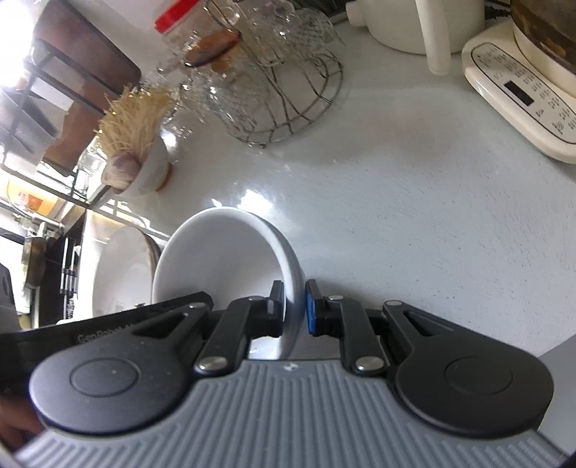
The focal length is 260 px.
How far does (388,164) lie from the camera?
0.745 feet

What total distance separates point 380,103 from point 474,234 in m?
0.163

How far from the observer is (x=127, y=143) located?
1.065ft

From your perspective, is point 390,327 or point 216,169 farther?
point 216,169

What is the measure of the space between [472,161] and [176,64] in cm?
31.3

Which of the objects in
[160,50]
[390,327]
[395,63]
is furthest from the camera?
[160,50]

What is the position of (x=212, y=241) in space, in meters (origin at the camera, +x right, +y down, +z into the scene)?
(-0.054, 0.014, 0.177)

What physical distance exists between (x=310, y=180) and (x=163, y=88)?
0.274 metres

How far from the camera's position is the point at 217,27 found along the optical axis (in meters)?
0.226

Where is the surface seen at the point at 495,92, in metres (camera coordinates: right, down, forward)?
(0.177, -0.111, 0.160)

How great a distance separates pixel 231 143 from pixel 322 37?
0.179 meters

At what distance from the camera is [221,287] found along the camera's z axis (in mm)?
188

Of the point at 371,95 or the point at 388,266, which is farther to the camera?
the point at 371,95

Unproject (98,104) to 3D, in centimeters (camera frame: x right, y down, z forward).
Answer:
(-34.9, -21.0, 35.4)

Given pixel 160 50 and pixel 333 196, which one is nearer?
pixel 333 196

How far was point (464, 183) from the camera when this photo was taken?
18.9 centimetres

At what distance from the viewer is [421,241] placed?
19.4cm

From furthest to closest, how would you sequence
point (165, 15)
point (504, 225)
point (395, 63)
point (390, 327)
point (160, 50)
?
point (160, 50), point (165, 15), point (395, 63), point (504, 225), point (390, 327)

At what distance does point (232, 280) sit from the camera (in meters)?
0.188

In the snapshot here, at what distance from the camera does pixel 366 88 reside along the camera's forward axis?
0.266 m

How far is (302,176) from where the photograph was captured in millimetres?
266

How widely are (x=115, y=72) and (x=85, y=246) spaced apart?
40.8 cm

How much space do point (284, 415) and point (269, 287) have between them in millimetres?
138
